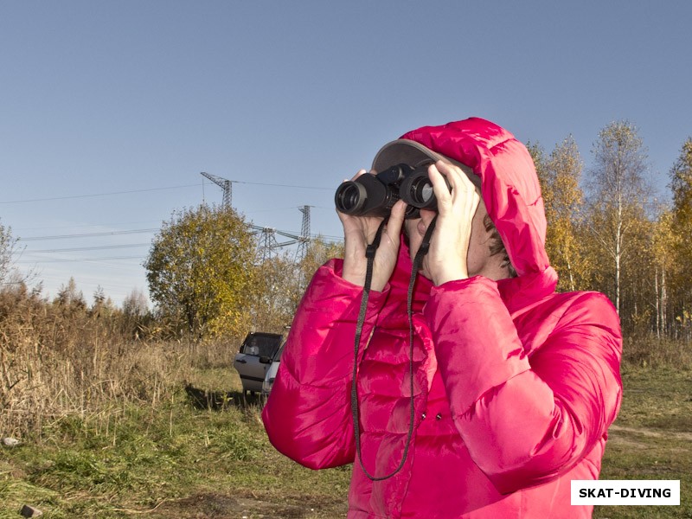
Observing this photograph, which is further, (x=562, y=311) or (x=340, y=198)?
(x=340, y=198)

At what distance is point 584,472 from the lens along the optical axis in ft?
4.61

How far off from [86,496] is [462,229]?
564 centimetres

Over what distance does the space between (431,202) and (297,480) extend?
6323mm

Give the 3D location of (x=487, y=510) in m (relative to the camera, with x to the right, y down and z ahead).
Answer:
(0.27, 0.48, 1.33)

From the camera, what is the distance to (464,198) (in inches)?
54.8

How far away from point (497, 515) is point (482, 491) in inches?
2.0

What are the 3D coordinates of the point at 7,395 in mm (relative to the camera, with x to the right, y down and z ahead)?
(-3691, 1485, 7551)

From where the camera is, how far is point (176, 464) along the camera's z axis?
7.30 metres

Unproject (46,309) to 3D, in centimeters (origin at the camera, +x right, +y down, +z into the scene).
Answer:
(-416, 69, 962)

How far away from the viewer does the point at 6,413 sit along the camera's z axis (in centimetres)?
754

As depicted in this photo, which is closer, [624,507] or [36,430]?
[624,507]

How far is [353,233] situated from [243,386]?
12103mm

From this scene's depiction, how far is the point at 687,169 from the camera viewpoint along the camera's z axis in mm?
25453

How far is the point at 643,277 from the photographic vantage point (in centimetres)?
4238

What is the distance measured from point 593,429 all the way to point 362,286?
0.60 meters

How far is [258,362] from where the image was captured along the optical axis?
43.4 ft

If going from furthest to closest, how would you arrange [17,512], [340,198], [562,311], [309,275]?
1. [309,275]
2. [17,512]
3. [340,198]
4. [562,311]

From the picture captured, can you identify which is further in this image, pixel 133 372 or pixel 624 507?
pixel 133 372

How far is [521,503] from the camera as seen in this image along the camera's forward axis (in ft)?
4.35

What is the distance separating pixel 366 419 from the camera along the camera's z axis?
1589 millimetres

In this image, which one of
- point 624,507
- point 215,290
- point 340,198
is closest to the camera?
point 340,198

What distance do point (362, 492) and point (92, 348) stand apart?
906 centimetres
